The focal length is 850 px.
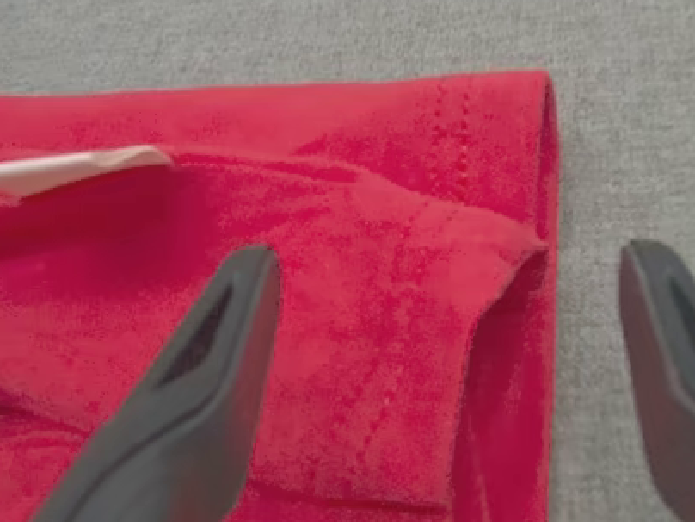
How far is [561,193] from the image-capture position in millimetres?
153

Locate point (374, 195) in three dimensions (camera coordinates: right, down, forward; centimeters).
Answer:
(0.4, -1.1, 13.8)

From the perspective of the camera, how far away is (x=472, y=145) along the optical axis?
145mm

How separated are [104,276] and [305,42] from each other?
8.3cm

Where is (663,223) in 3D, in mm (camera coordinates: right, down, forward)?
(54, -7, 142)

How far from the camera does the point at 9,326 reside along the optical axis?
151mm

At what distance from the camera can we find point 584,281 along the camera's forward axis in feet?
0.46

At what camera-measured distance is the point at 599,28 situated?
179mm

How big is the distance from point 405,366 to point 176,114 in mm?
73

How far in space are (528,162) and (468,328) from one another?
0.117ft

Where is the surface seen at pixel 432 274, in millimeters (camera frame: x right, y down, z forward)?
(12, 2, 127)

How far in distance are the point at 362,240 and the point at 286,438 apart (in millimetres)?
32

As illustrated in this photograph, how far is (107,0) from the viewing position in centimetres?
24.9

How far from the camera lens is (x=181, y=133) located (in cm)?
16.2

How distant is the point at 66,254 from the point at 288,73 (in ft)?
0.23

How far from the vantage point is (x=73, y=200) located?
15.4 cm

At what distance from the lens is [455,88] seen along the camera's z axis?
5.95 inches
